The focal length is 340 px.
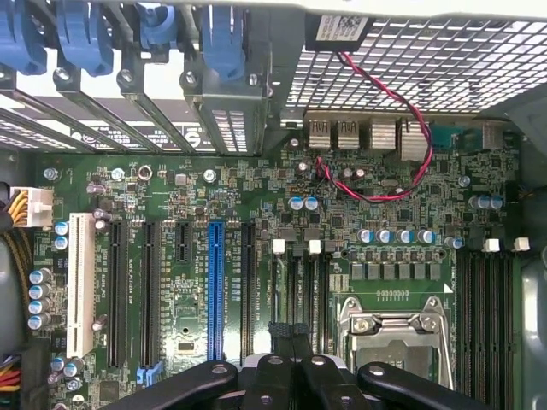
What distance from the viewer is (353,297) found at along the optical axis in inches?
8.70

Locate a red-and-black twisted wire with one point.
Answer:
(421, 125)

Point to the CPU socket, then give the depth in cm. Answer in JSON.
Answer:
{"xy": [396, 336], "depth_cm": 21.5}

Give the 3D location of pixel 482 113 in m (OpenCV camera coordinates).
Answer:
(0.120, -0.055, 0.191)

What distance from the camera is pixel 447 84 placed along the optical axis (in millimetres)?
150

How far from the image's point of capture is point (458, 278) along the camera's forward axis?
0.741ft

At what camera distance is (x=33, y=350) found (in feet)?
0.637

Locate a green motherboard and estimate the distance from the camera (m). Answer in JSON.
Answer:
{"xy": [255, 213], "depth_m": 0.220}

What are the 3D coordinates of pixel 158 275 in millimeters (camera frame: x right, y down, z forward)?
(-73, 43, 215)

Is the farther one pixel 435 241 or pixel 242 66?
pixel 435 241

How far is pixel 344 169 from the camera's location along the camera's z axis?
21.3 cm

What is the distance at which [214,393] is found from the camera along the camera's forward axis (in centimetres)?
9.3

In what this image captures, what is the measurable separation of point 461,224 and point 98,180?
0.796ft

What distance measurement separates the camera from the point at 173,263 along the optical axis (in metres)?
0.216

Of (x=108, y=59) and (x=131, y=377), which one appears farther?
(x=131, y=377)

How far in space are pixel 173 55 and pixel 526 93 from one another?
0.161 m

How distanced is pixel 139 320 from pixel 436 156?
224 mm

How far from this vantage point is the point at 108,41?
3.99 inches

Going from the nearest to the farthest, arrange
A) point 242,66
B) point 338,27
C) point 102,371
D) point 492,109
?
point 338,27
point 242,66
point 492,109
point 102,371

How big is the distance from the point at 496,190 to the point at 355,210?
10.0 centimetres
